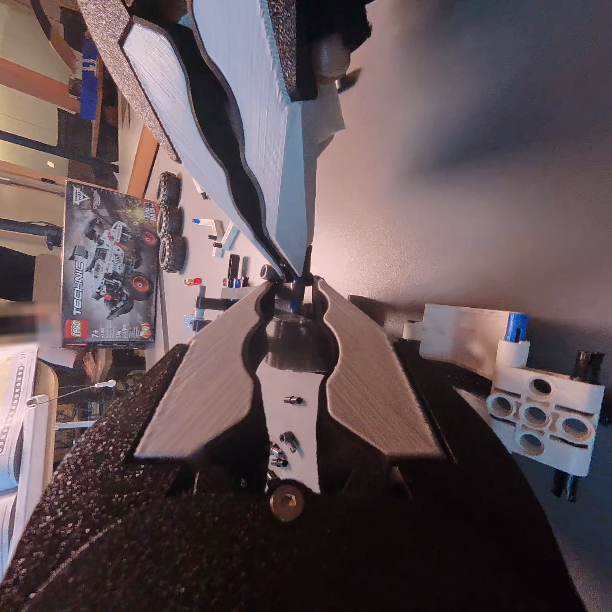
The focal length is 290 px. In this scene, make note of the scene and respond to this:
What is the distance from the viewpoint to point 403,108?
158 millimetres

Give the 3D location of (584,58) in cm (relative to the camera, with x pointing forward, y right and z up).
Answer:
(10.4, 9.2, 8.2)

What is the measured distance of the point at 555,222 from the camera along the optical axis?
0.349ft

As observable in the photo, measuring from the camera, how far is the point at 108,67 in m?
0.116

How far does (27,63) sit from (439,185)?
588.9cm

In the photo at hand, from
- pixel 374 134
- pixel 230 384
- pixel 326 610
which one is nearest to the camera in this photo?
pixel 326 610

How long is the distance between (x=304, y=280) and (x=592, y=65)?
4.71 inches

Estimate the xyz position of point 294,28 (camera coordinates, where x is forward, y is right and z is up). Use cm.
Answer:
(7.9, -0.3, 7.1)

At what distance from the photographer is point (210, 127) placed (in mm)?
112

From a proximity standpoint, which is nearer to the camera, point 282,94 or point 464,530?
point 464,530

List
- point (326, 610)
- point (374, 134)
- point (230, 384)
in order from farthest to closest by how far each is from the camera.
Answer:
point (374, 134)
point (230, 384)
point (326, 610)

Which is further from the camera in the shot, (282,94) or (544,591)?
(282,94)

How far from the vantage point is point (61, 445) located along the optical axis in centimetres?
139.8

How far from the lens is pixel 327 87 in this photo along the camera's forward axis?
4.70 inches

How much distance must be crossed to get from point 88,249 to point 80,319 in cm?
11.8

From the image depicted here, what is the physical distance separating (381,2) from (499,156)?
127 millimetres

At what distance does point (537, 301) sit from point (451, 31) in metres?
0.128

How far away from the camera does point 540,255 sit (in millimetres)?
109

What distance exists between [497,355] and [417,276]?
0.059 meters

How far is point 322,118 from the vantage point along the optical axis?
0.399 feet

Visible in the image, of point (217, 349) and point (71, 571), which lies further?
point (217, 349)

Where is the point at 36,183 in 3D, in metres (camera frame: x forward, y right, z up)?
(3.999, -3.733, 1.678)

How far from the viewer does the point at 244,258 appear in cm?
28.4
